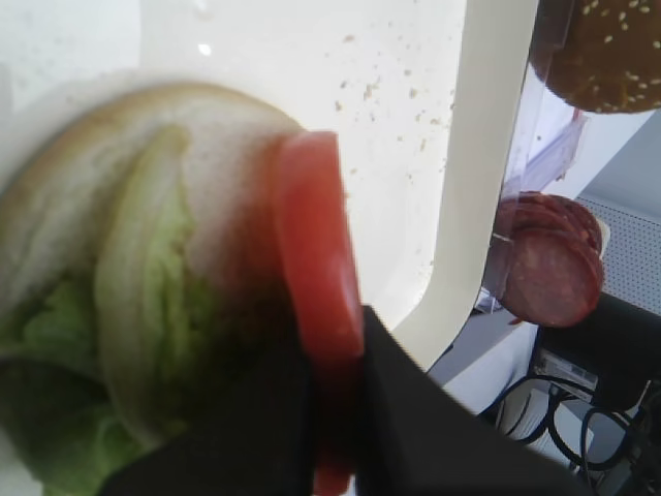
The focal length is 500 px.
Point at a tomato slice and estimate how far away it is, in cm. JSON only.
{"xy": [308, 193], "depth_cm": 8.2}
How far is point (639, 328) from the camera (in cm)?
40.3
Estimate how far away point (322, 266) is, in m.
0.082
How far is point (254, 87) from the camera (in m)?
0.127
